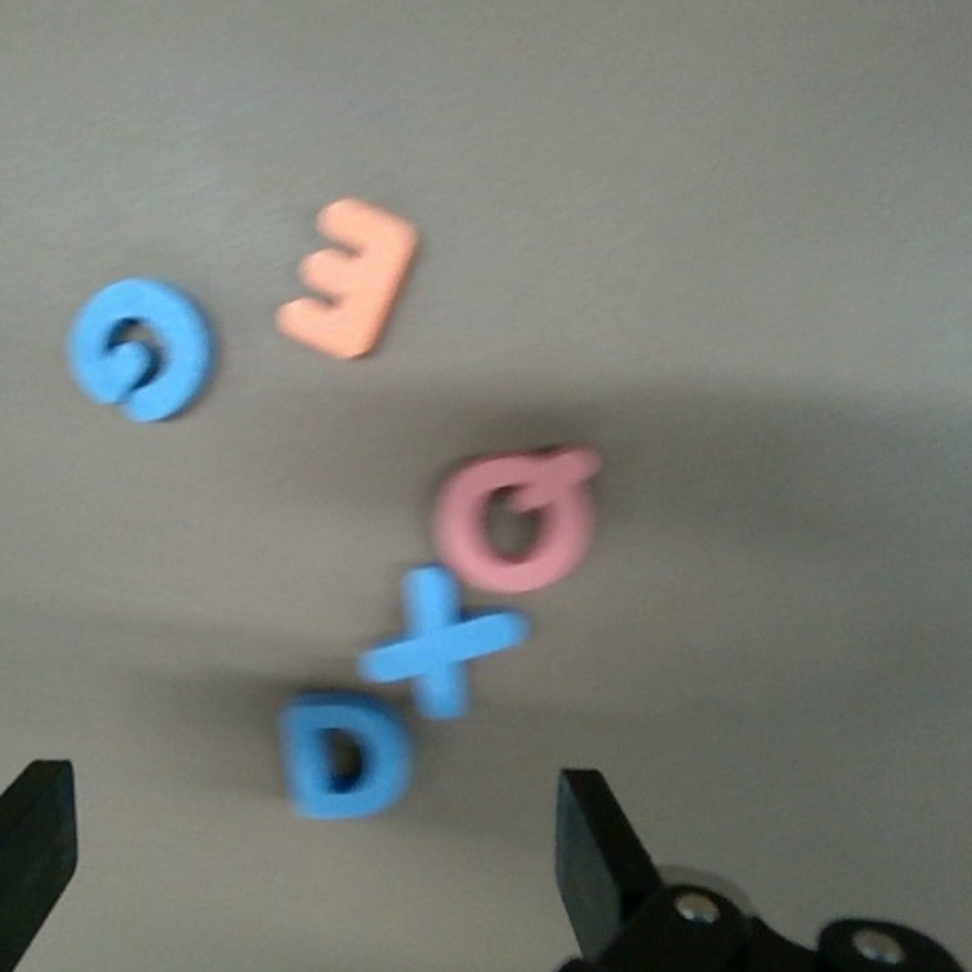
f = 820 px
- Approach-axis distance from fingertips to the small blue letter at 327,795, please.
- That'd be 4.1 centimetres.
